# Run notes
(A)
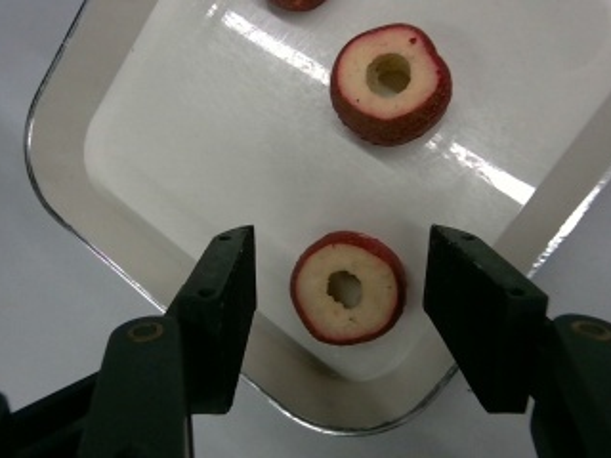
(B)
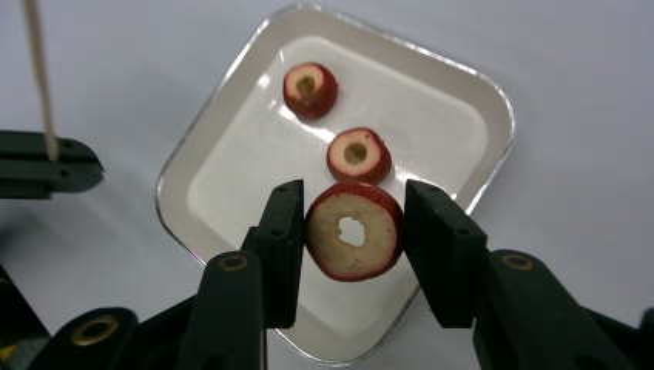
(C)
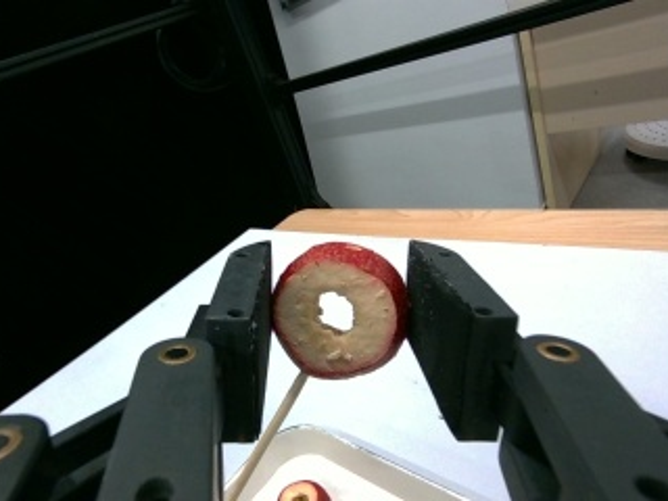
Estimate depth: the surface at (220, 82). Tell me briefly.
About 148.7 centimeters.
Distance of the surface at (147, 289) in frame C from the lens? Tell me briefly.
It's roughly 137.3 centimeters from the lens.
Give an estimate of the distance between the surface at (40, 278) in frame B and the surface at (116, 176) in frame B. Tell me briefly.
Looks like 8.7 centimeters.
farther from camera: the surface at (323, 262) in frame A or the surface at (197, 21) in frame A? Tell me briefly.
It would be the surface at (197, 21) in frame A.
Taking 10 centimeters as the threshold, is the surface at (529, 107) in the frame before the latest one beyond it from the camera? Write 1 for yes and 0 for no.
1
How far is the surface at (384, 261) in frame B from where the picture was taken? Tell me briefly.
Its depth is about 8.0 centimeters.
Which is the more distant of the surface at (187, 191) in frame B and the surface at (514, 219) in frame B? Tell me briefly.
The surface at (187, 191) in frame B is further away.
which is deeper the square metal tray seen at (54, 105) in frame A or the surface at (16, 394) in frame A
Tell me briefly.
The surface at (16, 394) in frame A is further away.
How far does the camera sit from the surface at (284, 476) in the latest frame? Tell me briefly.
Close to 26.9 centimeters.
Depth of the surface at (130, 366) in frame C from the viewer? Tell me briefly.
About 44.2 centimeters from the camera.
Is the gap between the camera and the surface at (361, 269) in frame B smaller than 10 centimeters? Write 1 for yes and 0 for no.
1
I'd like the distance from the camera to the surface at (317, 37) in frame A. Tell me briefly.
Somewhere near 12.6 centimeters.
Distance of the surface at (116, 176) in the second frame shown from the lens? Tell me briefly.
Around 22.8 centimeters.
